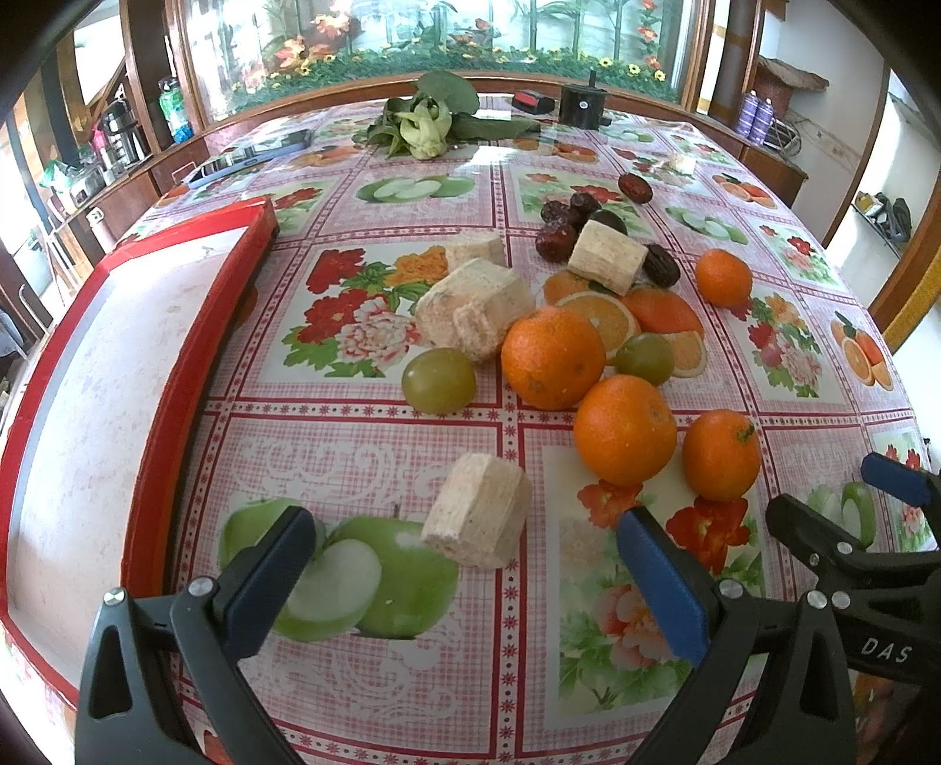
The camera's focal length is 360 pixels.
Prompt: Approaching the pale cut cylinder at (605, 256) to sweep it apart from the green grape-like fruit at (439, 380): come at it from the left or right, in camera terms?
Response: left

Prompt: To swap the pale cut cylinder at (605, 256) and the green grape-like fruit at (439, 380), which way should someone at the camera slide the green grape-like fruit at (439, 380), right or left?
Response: right

